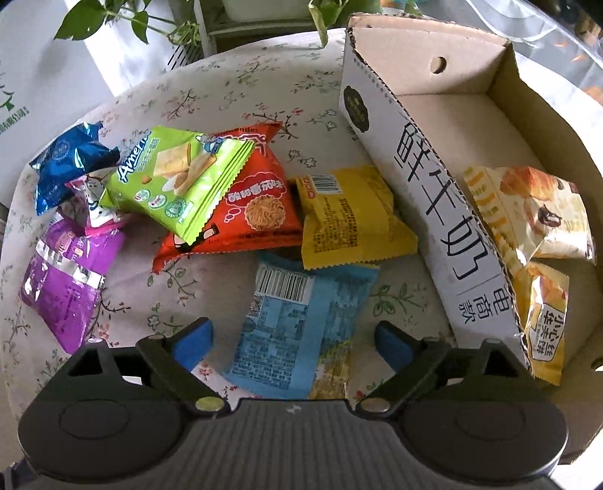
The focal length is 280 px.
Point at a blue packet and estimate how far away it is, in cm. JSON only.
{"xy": [294, 348], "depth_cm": 13.7}
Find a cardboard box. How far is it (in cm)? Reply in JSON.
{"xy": [434, 97], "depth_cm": 21.1}
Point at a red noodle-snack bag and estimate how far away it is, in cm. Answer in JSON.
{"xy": [256, 216], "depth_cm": 15.3}
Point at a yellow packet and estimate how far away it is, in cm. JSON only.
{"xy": [350, 223], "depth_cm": 14.2}
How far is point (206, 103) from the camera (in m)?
0.24
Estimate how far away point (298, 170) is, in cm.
19.7
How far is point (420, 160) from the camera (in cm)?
13.1
